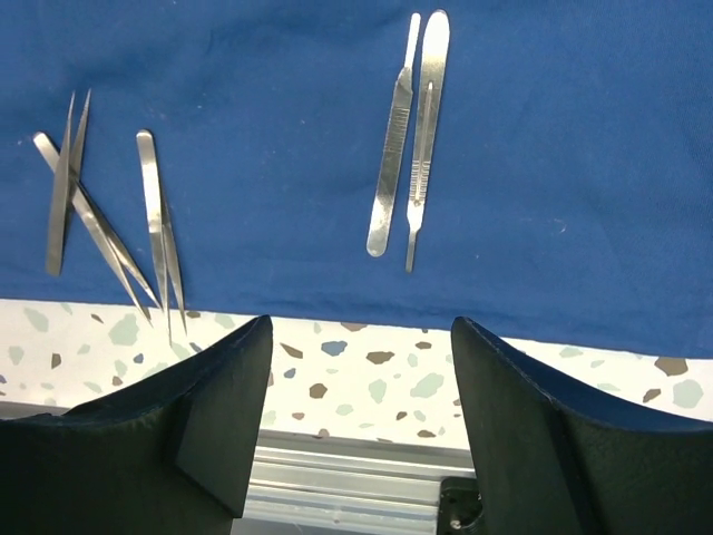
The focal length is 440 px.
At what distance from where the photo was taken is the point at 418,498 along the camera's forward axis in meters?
0.356

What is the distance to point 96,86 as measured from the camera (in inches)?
9.27

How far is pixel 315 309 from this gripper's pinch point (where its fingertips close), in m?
0.129

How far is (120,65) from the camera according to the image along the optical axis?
0.228 m

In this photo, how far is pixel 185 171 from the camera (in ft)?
0.827

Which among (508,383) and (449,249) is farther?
(449,249)

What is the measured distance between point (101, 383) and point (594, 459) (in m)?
0.385

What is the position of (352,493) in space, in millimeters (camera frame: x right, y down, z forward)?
(-11, 182, 363)

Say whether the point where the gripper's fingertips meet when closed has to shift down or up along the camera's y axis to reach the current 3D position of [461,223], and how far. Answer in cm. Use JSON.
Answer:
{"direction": "up", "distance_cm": 4.6}

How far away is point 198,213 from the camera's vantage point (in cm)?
26.2

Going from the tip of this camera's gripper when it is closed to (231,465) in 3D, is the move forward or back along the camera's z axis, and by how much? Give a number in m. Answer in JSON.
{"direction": "back", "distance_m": 0.044}

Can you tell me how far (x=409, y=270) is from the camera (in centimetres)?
25.8

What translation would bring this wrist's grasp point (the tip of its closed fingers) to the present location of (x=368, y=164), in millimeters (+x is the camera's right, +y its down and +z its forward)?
(3, -77, 87)

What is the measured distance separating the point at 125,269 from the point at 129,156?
75mm

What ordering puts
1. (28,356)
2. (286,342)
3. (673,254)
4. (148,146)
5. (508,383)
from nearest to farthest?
(508,383) < (673,254) < (148,146) < (286,342) < (28,356)

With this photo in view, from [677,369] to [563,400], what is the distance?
10.22 inches

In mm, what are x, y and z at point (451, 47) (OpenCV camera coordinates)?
(41, -108, 208)

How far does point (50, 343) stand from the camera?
33.8cm

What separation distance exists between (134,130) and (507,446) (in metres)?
0.252

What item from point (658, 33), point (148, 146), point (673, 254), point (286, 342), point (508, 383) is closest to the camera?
point (508, 383)

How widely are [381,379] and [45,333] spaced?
261mm

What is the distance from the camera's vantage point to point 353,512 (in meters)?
0.371

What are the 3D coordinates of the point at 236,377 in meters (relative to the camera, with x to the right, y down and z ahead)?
(-0.032, 0.026, 0.109)

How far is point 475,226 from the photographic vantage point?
0.240 meters

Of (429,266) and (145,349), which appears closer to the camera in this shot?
(429,266)

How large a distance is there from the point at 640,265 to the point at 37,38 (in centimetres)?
33.8
